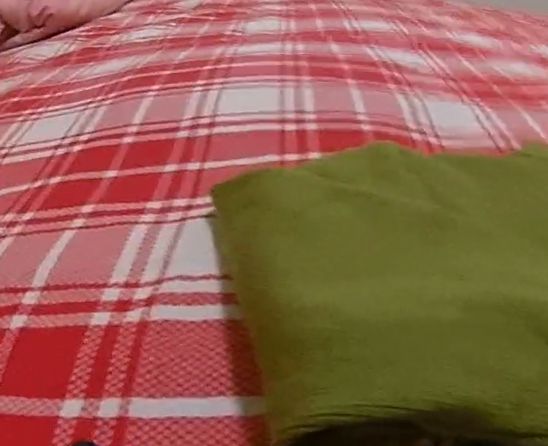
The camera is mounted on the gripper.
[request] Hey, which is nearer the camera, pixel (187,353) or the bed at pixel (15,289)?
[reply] pixel (187,353)
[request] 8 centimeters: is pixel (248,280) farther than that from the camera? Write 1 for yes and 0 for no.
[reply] 1
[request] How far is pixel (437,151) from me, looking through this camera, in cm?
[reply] 28.0 centimeters
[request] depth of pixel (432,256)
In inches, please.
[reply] 6.4 inches
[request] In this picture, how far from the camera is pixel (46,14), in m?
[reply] 0.726 meters
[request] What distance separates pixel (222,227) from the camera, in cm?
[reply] 19.5 centimeters
